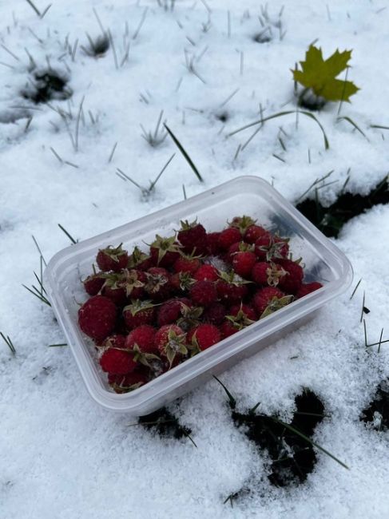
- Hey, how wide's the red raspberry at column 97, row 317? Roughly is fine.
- 2 centimeters.
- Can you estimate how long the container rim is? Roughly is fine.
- 15 centimeters.
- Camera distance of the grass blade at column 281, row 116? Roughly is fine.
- 56 centimeters.
